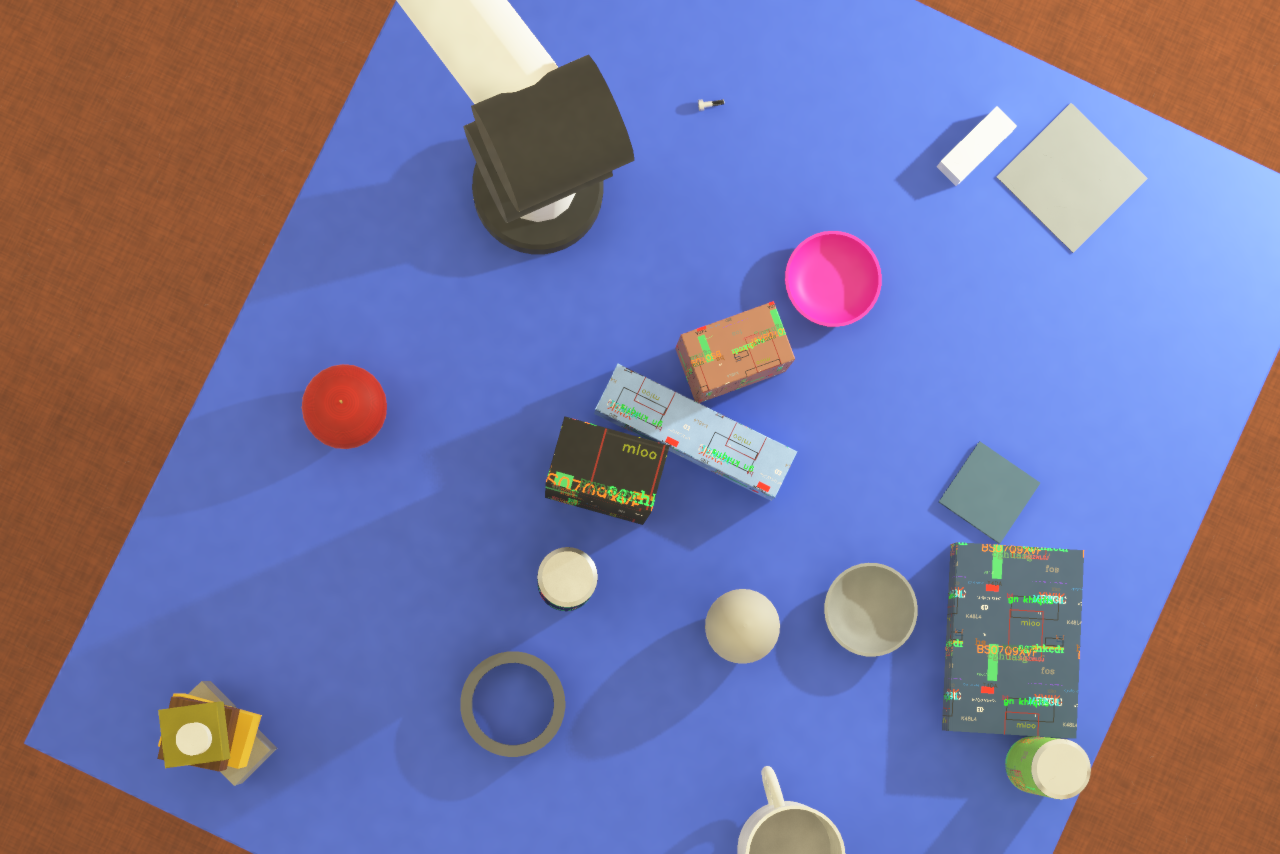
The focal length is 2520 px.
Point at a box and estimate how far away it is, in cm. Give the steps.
Pixel: (695, 432)
Opposite edges: (605, 388), (784, 476)
Size in the image = sqrt((784 - 605)^2 + (476 - 388)^2) = 199 px
Actual size ≈ 18.6 cm
Distance from the camera = focal length * actual size / size in the image = 2520 * 18.6 / 199 = 235.5 cm
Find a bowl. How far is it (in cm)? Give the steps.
Pixel: (833, 278)
Opposite edges: (799, 244), (867, 312)
Size in the image = sqrt((867 - 799)^2 + (312 - 244)^2) = 96 px
Actual size ≈ 9.1 cm
Distance from the camera = focal length * actual size / size in the image = 2520 * 9.1 / 96 = 238.9 cm
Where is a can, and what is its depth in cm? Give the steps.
Pixel: (566, 579)
Opposite edges: (552, 607), (580, 550)
Size in the image = sqrt((580 - 552)^2 + (607 - 550)^2) = 64 px
Actual size ≈ 5.6 cm
Distance from the camera = focal length * actual size / size in the image = 2520 * 5.6 / 64 = 220.5 cm
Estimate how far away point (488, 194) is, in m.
2.36
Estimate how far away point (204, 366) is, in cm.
328.7
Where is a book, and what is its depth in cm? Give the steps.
Pixel: (1013, 640)
Opposite edges: (1009, 734), (1017, 546)
Size in the image = sqrt((1017 - 1009)^2 + (734 - 546)^2) = 188 px
Actual size ≈ 17.4 cm
Distance from the camera = focal length * actual size / size in the image = 2520 * 17.4 / 188 = 233.2 cm
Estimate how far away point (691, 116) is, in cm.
241.4
